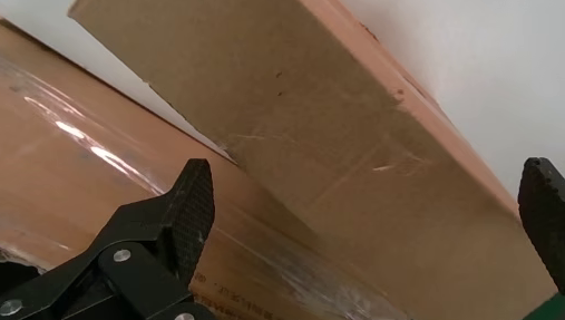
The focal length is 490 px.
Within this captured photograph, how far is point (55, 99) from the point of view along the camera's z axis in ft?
0.978

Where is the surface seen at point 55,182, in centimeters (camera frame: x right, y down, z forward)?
(-10.7, 1.0, 24.1)

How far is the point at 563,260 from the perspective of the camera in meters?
0.122

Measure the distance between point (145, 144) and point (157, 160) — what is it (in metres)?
0.015

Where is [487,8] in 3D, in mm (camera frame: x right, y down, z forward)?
(138, -102, 311)

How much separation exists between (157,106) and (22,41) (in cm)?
9.3

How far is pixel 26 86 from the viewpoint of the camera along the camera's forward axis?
293 millimetres

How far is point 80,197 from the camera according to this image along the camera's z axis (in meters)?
0.242

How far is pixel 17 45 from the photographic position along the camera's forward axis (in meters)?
0.326

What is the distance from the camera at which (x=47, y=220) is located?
0.218 meters

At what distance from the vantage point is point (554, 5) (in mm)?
309

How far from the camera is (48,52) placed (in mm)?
337

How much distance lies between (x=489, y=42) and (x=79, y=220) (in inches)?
10.79

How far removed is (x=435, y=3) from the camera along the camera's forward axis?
31.2 cm

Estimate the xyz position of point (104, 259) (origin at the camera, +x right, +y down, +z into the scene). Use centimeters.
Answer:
(-3.9, 2.2, 11.1)
